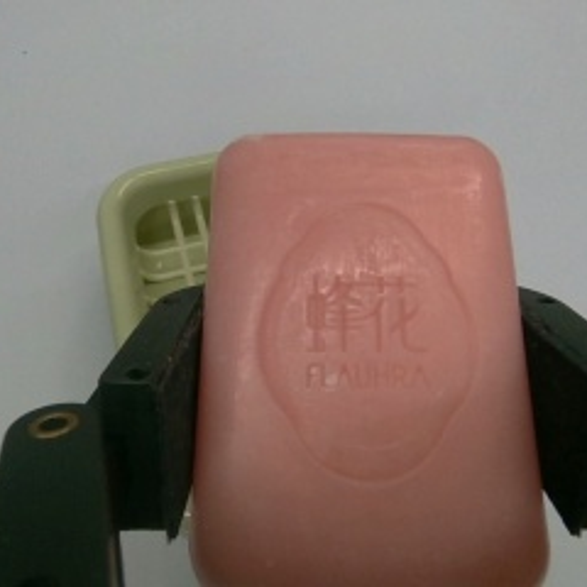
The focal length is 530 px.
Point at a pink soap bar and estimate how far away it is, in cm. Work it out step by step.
Pixel: (370, 483)
Opposite edges: (204, 360), (522, 360)
Span in the image = 522 - 204 = 318 px
True span ~ 4.8 cm
Distance from the camera = focal length * true span / span in the image = 530 * 4.8 / 318 = 8.0 cm
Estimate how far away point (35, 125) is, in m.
0.231
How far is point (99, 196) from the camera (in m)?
0.216
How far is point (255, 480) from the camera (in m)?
0.074
